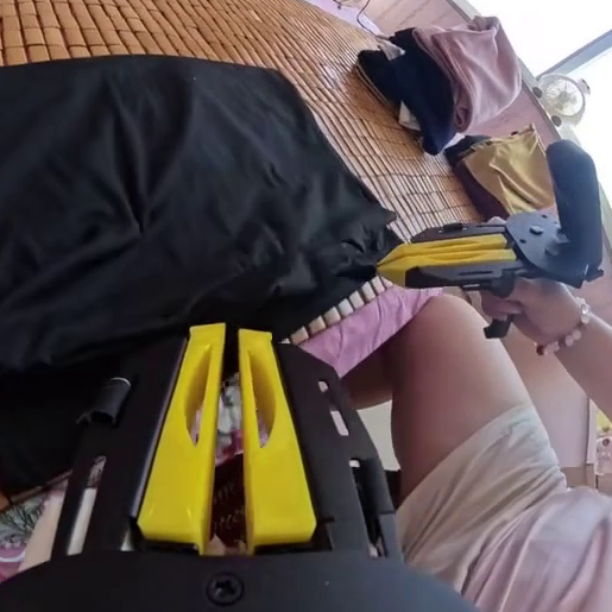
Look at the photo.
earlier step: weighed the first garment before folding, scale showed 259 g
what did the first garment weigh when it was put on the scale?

259 g

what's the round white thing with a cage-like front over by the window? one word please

fan

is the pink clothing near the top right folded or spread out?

it's folded and sitting on a pile.

I need to know: is the spot at pixel (18, 502) over 6 centimetres from the camera? Write 1 for yes and 0 for no.

1

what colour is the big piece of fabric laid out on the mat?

the big piece of fabric is black.

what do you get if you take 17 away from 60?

43

